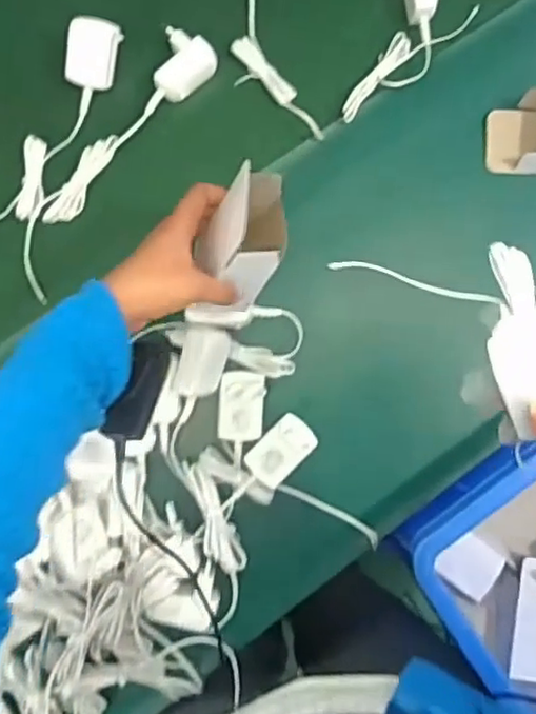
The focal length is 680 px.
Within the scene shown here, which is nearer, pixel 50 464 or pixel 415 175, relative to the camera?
pixel 50 464

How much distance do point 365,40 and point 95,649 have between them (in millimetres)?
614

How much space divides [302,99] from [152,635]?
0.502m

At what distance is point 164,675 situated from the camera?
63.5 cm

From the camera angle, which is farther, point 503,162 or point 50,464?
point 503,162

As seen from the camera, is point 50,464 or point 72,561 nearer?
point 50,464

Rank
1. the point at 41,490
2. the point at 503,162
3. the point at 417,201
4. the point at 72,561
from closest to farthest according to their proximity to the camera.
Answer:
the point at 41,490
the point at 72,561
the point at 503,162
the point at 417,201

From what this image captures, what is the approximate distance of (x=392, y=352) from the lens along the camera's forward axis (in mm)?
765

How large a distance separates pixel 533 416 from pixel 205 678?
45.6 cm

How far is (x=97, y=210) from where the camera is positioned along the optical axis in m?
0.649

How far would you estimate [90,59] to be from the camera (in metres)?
0.612

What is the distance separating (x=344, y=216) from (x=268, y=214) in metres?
0.284

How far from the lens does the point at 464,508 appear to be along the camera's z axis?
589 millimetres

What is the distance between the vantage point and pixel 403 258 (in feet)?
2.677

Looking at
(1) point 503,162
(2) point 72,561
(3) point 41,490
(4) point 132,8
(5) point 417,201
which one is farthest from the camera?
(5) point 417,201

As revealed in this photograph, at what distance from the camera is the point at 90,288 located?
0.453 meters

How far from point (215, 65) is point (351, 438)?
1.409ft

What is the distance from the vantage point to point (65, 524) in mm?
582

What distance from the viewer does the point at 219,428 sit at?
62.5cm

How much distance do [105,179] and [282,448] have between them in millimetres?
302

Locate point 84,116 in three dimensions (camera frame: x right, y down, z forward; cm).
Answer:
(-17.7, -23.5, 64.7)

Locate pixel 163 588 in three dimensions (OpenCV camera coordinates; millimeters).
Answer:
(-83, 184, 591)

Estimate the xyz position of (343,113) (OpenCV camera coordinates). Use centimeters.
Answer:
(7.4, -23.8, 63.5)
